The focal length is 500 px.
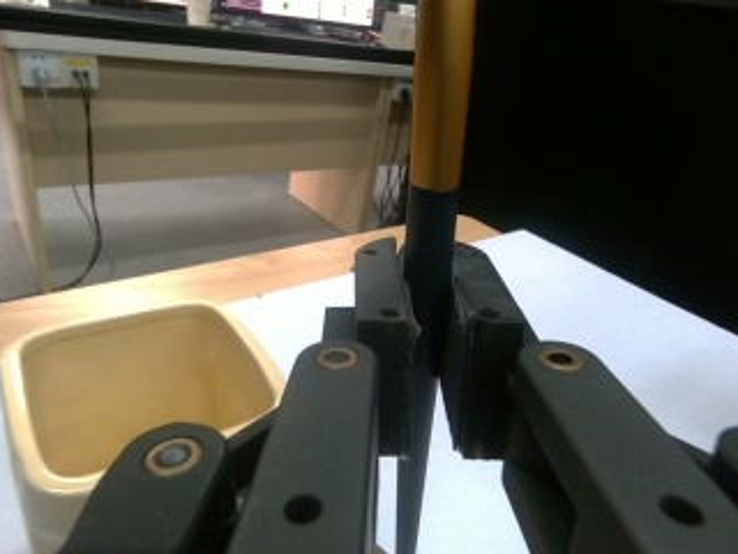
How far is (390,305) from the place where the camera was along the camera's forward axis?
84 millimetres

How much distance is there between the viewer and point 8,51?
1.17 meters

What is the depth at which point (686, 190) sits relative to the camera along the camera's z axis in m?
1.08

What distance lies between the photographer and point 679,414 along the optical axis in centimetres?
38.4

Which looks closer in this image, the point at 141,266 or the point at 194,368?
the point at 194,368

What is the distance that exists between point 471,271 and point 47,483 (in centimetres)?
12.6

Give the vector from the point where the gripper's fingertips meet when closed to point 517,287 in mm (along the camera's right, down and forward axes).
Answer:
(145, 9, 411)

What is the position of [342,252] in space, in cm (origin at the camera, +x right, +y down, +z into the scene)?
(-3.0, -2.7, 56.8)

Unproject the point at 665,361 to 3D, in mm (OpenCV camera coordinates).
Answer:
(263, 75, 443)

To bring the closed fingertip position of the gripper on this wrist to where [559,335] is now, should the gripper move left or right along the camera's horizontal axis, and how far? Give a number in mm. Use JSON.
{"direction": "right", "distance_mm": 163}

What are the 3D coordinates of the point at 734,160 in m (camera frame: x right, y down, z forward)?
(0.737, -0.235, 1.005)

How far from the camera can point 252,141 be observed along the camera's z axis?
1657mm

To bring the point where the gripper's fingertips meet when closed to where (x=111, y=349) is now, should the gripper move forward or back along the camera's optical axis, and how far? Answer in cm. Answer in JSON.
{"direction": "forward", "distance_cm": 9.1}

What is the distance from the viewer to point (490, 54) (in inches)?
54.84

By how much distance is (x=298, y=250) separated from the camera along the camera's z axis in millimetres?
558

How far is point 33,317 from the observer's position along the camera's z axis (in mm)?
389

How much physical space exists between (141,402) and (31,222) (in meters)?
1.51

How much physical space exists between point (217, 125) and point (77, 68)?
410 millimetres

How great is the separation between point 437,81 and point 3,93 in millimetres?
1625

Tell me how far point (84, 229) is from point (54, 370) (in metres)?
1.91

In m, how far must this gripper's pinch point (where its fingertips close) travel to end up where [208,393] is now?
0.16

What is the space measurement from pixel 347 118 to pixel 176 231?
2.586ft

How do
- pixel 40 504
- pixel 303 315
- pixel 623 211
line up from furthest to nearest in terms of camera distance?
pixel 623 211
pixel 303 315
pixel 40 504

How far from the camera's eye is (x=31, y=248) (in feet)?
4.92

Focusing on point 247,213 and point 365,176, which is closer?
point 365,176

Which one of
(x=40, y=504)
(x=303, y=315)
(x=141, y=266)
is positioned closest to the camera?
(x=40, y=504)

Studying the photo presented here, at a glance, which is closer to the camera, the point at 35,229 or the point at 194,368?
the point at 194,368
